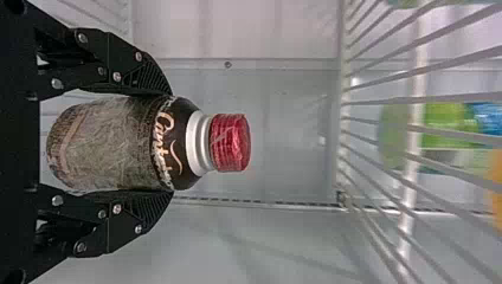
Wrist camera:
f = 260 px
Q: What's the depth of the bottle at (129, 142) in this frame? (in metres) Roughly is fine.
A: Looks like 0.16 metres.
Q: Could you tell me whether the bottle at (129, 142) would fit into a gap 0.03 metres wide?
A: no
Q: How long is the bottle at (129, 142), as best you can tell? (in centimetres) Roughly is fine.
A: 13 centimetres end to end.
